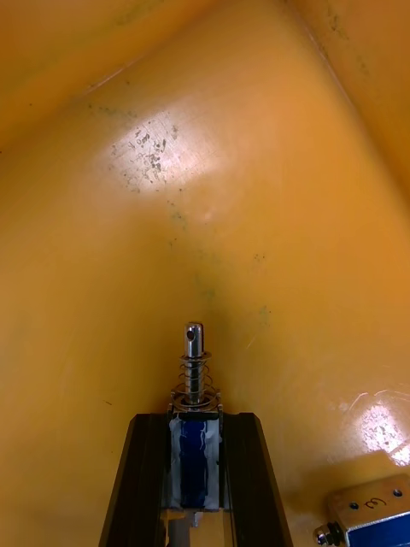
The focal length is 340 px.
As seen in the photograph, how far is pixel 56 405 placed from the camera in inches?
3.93

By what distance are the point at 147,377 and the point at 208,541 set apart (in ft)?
0.193

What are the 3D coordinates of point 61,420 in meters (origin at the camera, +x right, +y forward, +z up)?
(-0.041, 0.100, -0.047)

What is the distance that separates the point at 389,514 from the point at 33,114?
157mm

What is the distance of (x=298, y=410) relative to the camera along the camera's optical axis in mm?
108

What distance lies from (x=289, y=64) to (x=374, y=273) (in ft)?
0.229

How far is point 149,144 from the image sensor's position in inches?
3.84

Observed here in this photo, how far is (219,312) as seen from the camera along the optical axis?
103 mm

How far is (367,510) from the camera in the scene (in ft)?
0.343

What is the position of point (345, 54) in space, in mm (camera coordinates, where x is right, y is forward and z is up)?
(43, 96, 61)

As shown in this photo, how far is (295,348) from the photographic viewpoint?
0.348 feet

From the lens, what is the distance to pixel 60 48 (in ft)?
0.251

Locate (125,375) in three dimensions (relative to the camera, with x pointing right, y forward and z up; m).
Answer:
(-0.022, 0.101, -0.033)

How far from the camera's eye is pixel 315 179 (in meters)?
0.103

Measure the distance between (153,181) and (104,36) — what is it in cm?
3.7

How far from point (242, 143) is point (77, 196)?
51mm

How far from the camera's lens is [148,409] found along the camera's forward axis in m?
0.103

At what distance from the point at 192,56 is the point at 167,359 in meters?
0.090
